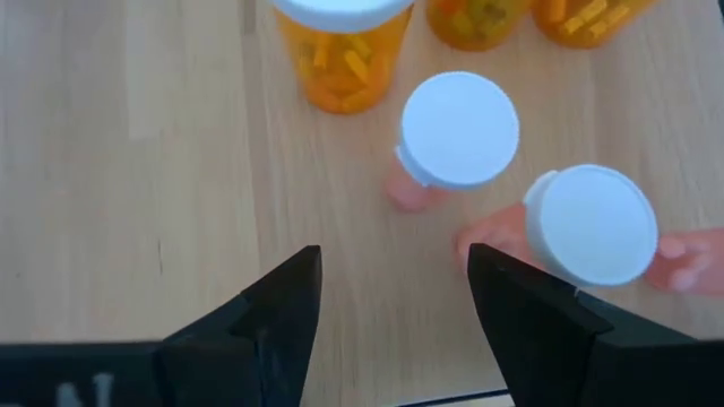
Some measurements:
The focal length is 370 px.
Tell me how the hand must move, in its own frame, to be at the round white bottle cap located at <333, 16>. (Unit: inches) Left: 0.6 inches, up: 2.6 inches, back: 0.1 inches
